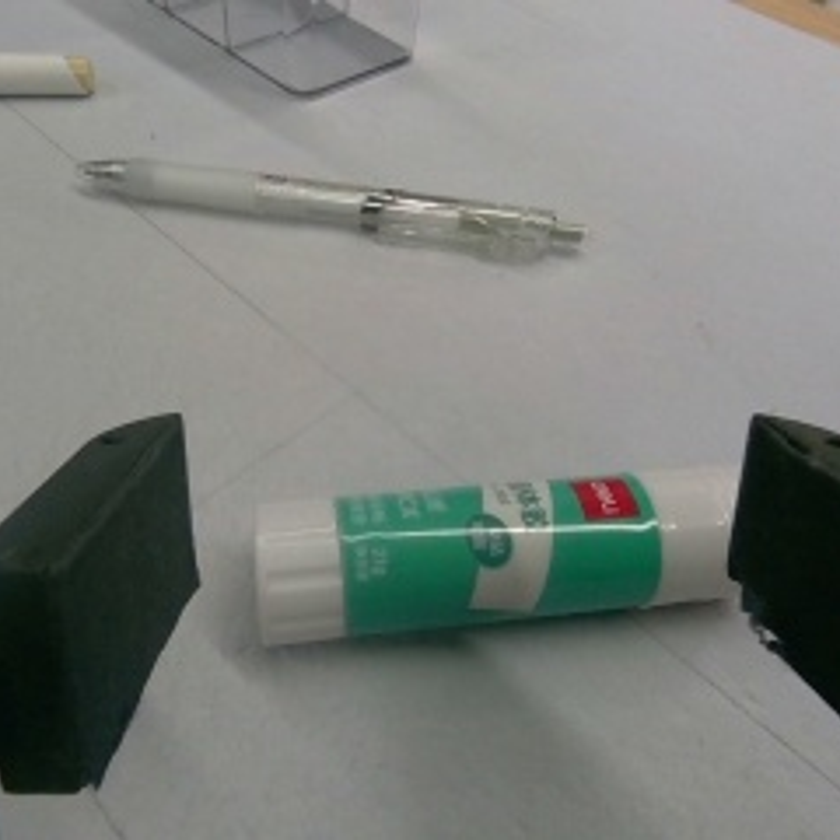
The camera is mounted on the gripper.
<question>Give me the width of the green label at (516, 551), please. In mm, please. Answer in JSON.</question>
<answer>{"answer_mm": 24}</answer>
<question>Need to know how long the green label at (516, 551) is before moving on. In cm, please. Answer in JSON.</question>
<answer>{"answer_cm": 5.7}</answer>
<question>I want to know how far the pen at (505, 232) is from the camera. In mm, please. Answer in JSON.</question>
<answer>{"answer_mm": 221}</answer>
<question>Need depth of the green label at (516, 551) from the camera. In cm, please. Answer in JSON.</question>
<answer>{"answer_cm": 13.2}</answer>
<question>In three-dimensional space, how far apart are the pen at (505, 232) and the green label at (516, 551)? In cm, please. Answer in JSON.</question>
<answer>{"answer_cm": 11.8}</answer>
